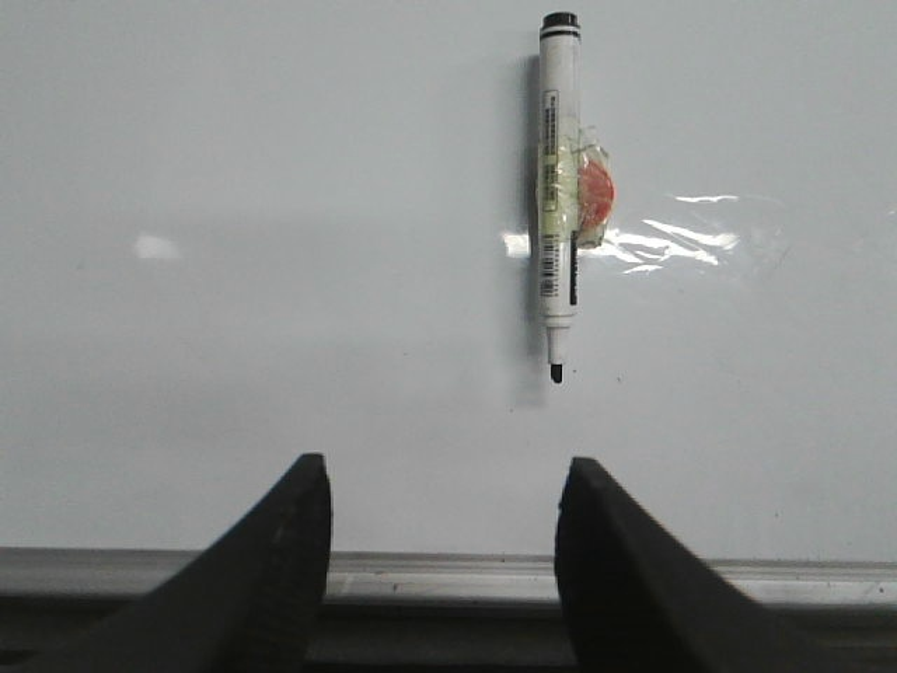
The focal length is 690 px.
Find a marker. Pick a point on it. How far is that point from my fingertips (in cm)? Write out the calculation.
Where the fingertips would meet: pixel (447, 504), depth ~ 11.6 cm
Marker: pixel (558, 35), depth ~ 25.9 cm
Ahead = object depth - fingertip depth = 25.9 - 11.6 = 14.3 cm
Right of the fingertips ~ 4.1 cm
Down from the fingertips ~ -13.5 cm
Total distance = sqrt(ahead**2 + right**2 + down**2) = sqrt(14.3**2 + 4.1**2 + (-13.5)**2) = 20.1 cm
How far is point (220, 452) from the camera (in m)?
0.291
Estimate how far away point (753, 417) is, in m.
0.287
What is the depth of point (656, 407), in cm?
28.7
